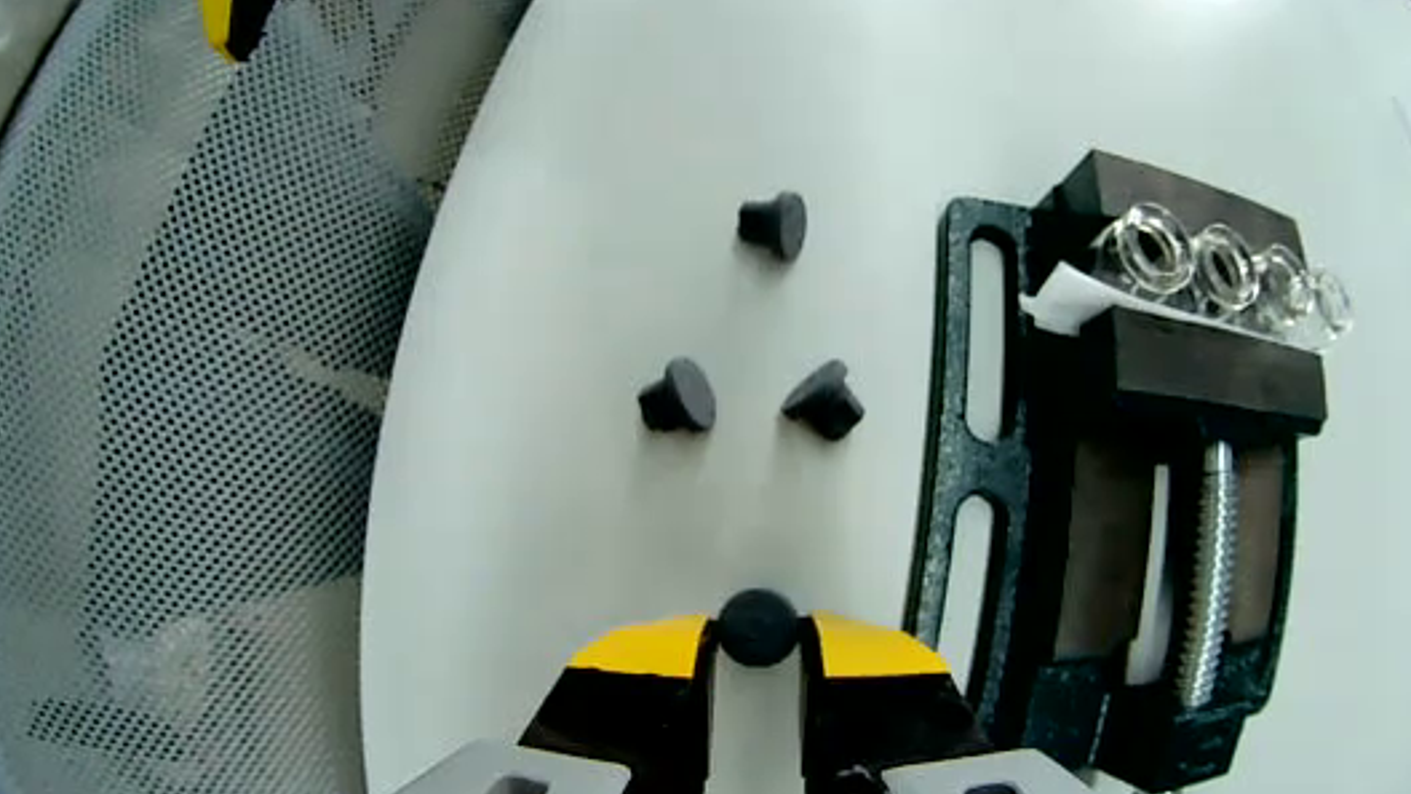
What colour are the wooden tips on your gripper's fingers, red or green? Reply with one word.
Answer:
Yellow
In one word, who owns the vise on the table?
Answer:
Unknown
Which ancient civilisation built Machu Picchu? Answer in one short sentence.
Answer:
The Inca built Machu Picchu.
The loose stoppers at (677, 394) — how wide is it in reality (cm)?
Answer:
roughly 1.8 cm
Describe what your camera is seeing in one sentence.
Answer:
My gripper, with black and yellow fingers, holds a small dark stopper above a white table where more dark stoppers lie beside a black vise holding clear glass vials, with a mesh chair to the left.
